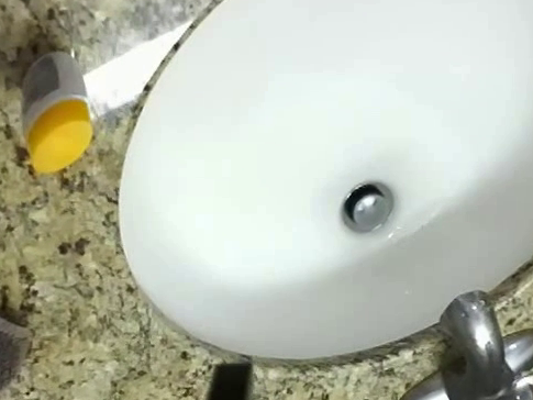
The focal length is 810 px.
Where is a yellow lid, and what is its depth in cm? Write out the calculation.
Pixel: (60, 132)
Opposite edges: (26, 141), (93, 131)
Span in the image = sqrt((93 - 26)^2 + (141 - 131)^2) = 68 px
Real span: about 3.3 cm
Depth = focal length * real span / span in the image = 810 * 3.3 / 68 = 39.3 cm
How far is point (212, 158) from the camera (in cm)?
55.2
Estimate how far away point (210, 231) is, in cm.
58.3
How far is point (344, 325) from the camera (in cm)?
66.3
